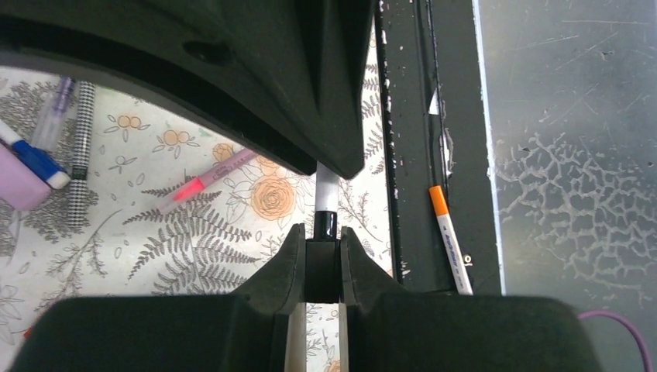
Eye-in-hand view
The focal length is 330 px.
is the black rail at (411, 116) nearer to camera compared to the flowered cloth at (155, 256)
no
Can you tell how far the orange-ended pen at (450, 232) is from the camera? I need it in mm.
Depth: 337 millimeters.
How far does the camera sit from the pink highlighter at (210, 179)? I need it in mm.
It's roughly 274 millimeters from the lens.
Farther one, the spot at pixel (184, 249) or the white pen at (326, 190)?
The more distant is the spot at pixel (184, 249).
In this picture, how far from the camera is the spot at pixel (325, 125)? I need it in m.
Approximately 0.100 meters.
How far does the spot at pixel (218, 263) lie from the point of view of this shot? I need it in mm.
Depth: 280 millimeters.
